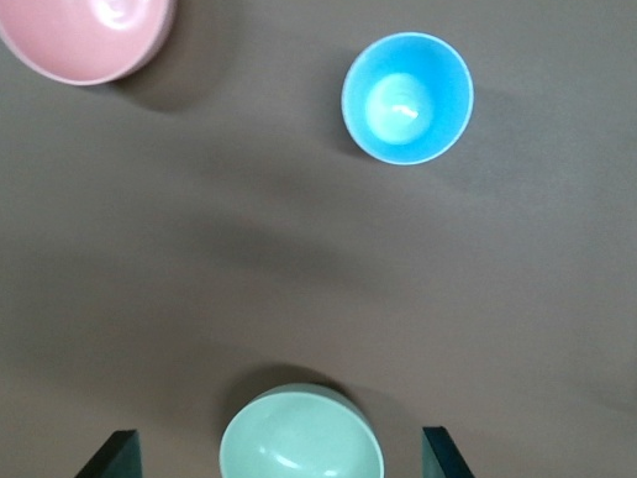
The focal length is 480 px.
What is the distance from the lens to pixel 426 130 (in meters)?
0.36

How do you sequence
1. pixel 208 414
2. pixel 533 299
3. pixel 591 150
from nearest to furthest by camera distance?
pixel 591 150, pixel 533 299, pixel 208 414

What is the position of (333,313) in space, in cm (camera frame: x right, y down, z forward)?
(1.3, 6.3, 40.4)

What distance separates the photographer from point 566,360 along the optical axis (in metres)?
0.39

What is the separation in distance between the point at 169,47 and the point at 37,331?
287mm

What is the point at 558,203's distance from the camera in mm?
365

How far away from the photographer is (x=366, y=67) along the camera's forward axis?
1.065 ft

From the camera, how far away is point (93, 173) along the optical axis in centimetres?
40.5

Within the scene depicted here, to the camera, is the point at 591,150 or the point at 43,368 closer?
the point at 591,150

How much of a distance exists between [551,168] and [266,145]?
21.9 cm

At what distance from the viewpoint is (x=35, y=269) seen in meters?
0.43

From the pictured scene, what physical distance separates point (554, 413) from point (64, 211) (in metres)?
0.46

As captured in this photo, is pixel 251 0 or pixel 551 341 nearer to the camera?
pixel 251 0

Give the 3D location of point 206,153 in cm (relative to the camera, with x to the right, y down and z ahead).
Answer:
(-9.1, -6.9, 39.0)

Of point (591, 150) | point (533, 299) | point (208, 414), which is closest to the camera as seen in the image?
point (591, 150)

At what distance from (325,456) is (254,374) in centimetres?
9.9

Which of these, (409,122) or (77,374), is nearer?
(409,122)

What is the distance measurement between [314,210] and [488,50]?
17.4 centimetres

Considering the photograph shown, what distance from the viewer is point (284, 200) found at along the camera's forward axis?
390 mm

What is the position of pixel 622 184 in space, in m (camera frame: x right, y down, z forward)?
(0.227, -0.040, 0.357)

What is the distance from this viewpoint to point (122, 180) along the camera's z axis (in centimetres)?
40.3

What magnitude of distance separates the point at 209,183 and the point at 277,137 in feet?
0.22

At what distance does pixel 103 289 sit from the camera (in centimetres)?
42.5
